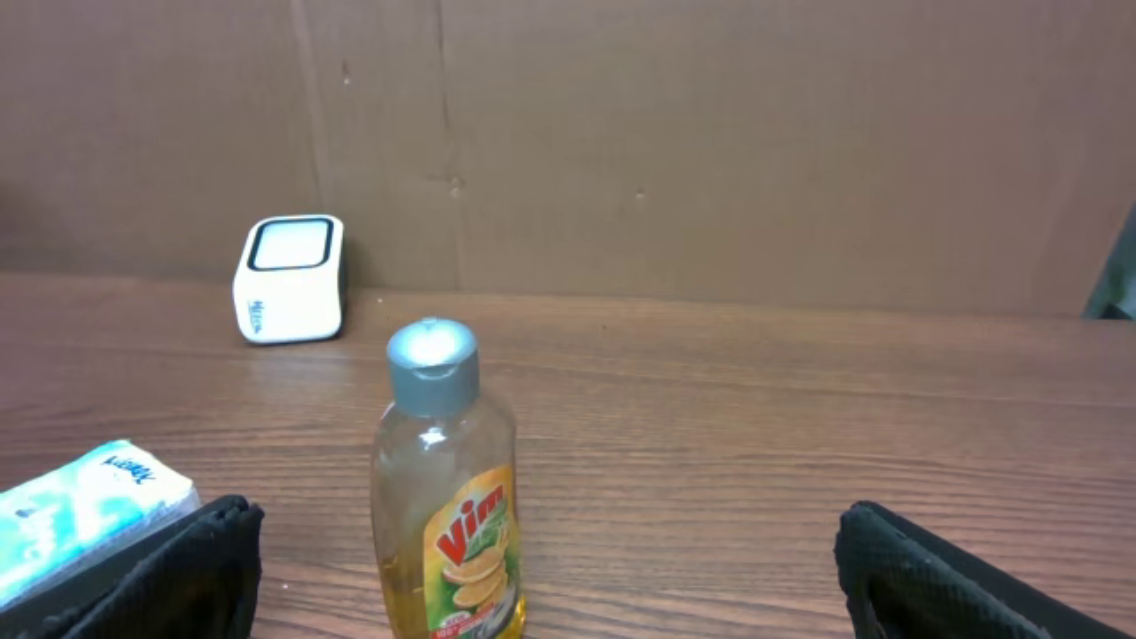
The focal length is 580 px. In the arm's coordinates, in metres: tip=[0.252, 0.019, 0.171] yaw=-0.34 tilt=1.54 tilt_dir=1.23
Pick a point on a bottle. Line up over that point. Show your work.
Bottle: pixel (444, 485)
Where the gripper would land: below the picture
Gap right in the picture ≈ -0.041 m
Gap up in the picture ≈ 0.087 m
Picture right, in the arm's axes = (cos(yaw), sin(yaw)) = (cos(-0.34), sin(-0.34)) = (0.943, -0.333)
Picture up, in the arm's axes = (-sin(yaw), cos(yaw)) = (0.333, 0.943)
Move = gap right × picture right + gap up × picture up = -0.041 × (0.943, -0.333) + 0.087 × (0.333, 0.943) = (-0.010, 0.096) m
Target = tip + move = (0.252, 0.019) + (-0.010, 0.096) = (0.242, 0.115) m
Distance to move = √((-0.010)² + 0.096²) = 0.097 m
Lined up before moving (within 0.02 m)? 0.097 ≥ 0.02, so no
